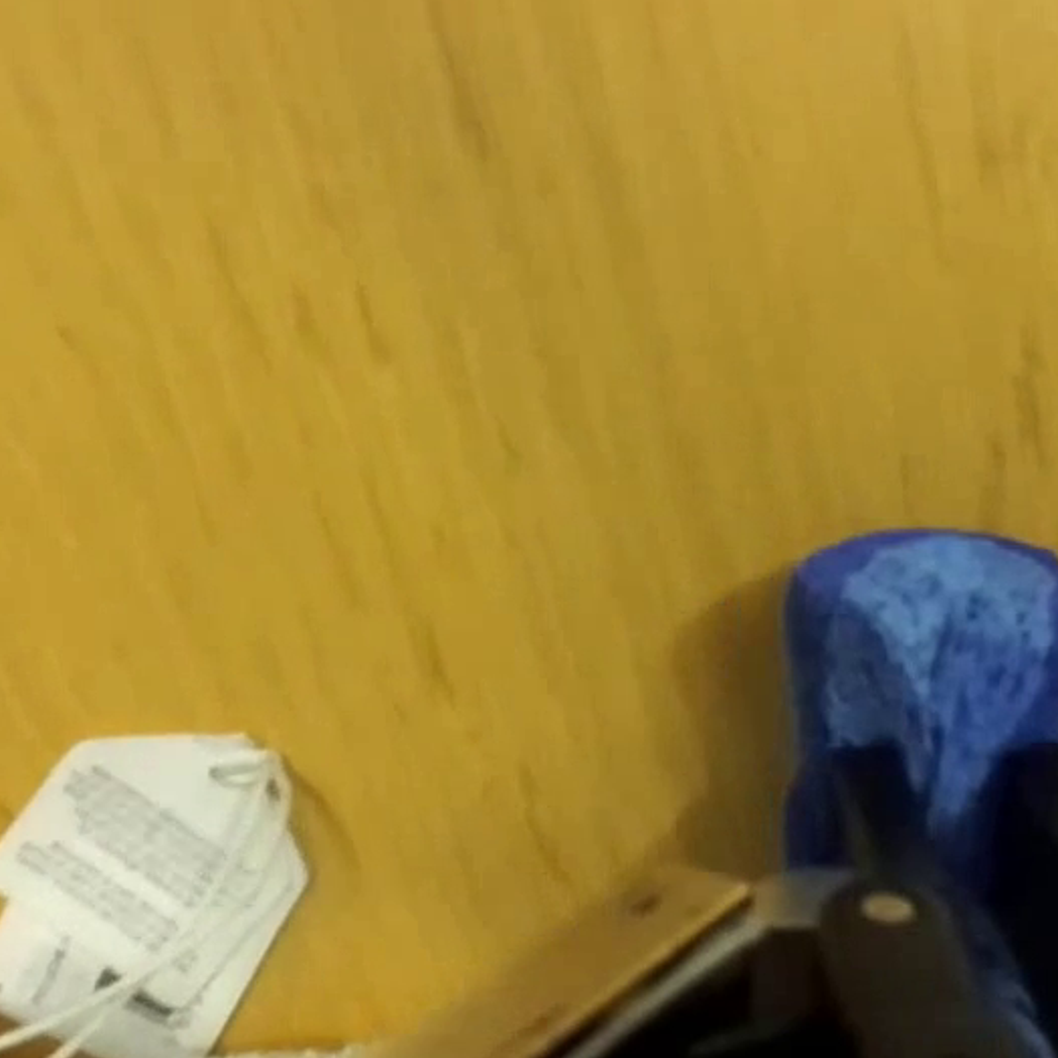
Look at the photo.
For the blue sponge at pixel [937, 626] to get to the paper tag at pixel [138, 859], it must be dragged across the image to the left.
The way the paper tag must go, vertically in the frame, to land at the blue sponge is up.
